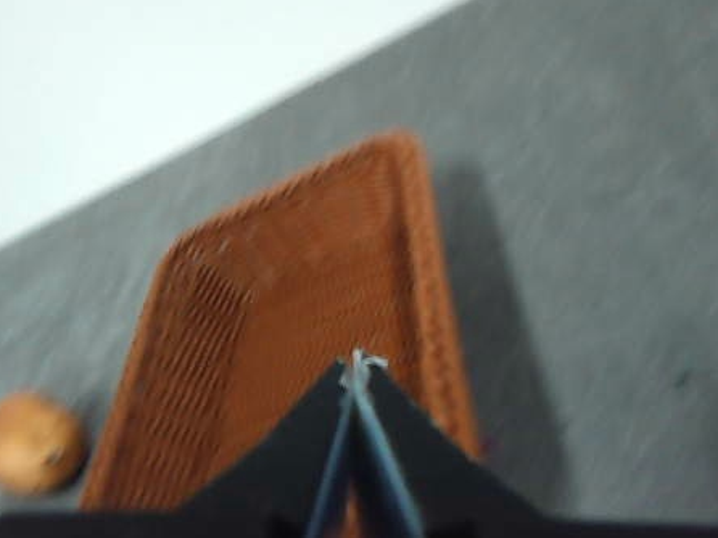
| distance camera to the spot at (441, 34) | 25.5 inches |
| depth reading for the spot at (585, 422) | 12.2 inches |
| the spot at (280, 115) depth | 27.6 inches |
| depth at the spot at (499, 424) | 13.0 inches |
